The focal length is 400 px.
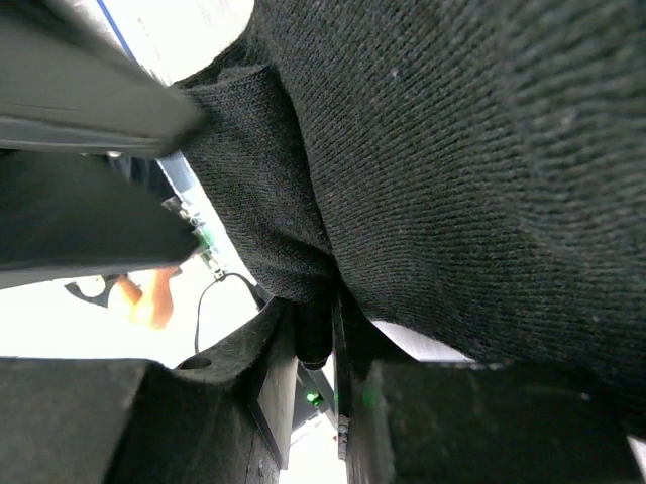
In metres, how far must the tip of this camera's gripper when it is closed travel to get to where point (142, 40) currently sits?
0.194

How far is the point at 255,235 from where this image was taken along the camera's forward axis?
0.117 meters

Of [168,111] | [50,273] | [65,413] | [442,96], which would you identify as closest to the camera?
[65,413]

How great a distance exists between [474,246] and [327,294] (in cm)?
6.2

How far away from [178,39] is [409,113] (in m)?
0.146

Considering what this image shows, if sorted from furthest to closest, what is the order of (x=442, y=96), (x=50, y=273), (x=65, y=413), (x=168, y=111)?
(x=50, y=273)
(x=168, y=111)
(x=442, y=96)
(x=65, y=413)

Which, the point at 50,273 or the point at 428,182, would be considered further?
the point at 50,273

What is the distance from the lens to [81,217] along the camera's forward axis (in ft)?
0.377

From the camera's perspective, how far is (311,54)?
8.0cm

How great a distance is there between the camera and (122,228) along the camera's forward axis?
11.6 cm

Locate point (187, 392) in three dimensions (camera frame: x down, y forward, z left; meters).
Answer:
(0.016, 0.042, 0.015)

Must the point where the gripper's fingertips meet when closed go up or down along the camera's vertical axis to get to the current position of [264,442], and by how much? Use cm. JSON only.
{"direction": "down", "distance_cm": 1.7}

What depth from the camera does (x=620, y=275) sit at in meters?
0.053

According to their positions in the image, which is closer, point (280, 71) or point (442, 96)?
point (442, 96)

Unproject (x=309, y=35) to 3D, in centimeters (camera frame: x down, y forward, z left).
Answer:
(-4.0, 7.8, 0.4)

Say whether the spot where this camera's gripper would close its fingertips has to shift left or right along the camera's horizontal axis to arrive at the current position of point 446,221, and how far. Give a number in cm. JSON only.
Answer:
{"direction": "right", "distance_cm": 2.7}

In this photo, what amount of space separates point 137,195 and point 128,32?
0.638 feet

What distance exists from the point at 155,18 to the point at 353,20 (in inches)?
6.23

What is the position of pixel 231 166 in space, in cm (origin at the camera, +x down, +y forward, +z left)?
(-2.0, 10.8, 2.7)

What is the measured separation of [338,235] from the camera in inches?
4.25

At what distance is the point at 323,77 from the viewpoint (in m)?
0.081

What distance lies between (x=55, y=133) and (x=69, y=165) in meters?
0.058

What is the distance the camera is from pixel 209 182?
0.111m

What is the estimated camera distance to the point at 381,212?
9.0 centimetres

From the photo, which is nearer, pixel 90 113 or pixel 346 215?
pixel 90 113

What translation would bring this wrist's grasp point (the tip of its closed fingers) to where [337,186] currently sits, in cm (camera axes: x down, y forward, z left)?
(-3.2, -5.2, -0.7)

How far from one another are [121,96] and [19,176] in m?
0.065
